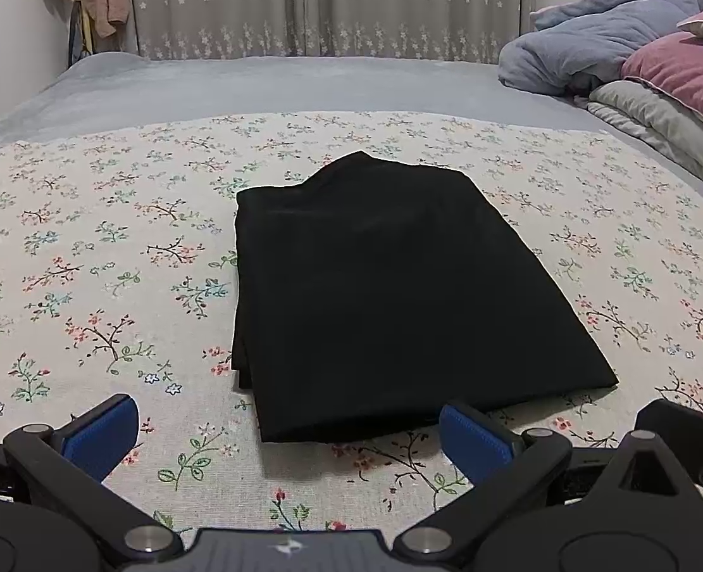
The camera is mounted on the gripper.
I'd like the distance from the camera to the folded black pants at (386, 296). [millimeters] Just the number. 304
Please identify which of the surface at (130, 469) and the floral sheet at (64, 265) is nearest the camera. surface at (130, 469)
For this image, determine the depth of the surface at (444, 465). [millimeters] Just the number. 216
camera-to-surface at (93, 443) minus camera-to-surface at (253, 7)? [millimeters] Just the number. -1917
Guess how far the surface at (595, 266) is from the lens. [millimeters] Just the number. 366
